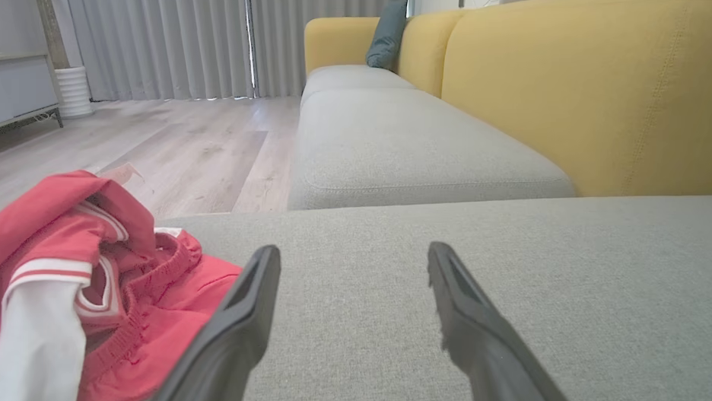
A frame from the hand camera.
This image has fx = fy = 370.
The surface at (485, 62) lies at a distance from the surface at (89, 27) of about 372 centimeters.
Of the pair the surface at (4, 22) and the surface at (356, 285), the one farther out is the surface at (4, 22).
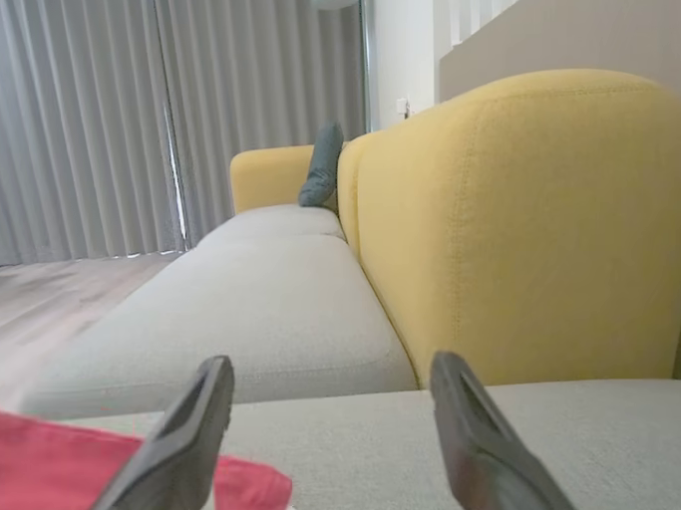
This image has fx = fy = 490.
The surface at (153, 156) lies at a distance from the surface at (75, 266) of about 99 centimeters.
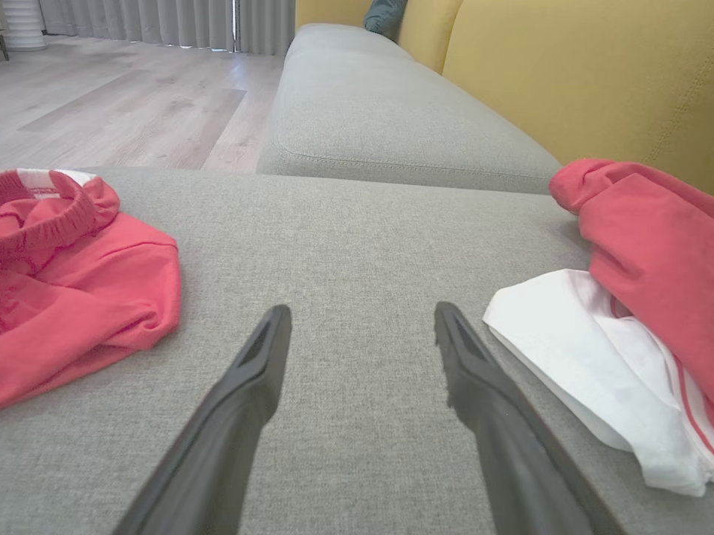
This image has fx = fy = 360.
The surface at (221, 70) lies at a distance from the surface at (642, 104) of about 267 centimeters.
